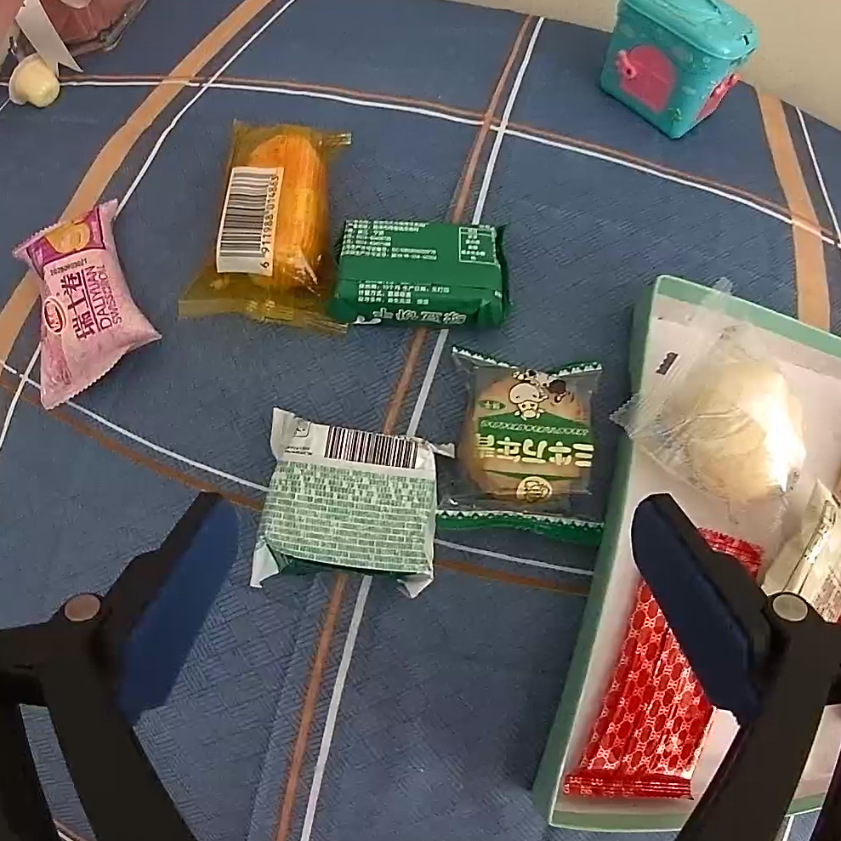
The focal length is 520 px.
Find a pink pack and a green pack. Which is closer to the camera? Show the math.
Pink pack: at (91, 318), depth ≈ 19.6 cm
Green pack: at (402, 272), depth ≈ 21.6 cm
Depths: 19.6 < 21.6
Answer: pink pack
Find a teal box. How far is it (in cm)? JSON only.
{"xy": [681, 45], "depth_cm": 23.8}
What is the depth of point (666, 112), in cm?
28.4
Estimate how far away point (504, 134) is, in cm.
28.2
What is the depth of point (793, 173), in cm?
29.2
